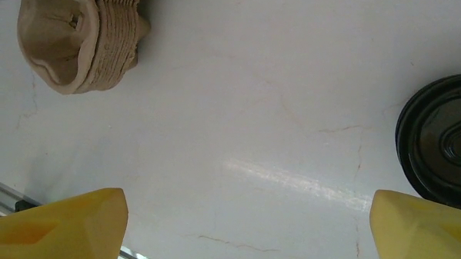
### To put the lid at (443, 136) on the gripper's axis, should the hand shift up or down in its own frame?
Down.

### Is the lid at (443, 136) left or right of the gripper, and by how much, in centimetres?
Right 12.9 centimetres.

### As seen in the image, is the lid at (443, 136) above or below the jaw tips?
Above.

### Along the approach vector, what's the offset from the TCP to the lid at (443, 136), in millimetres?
Roughly 98 millimetres.

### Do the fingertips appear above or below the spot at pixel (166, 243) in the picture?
Above.

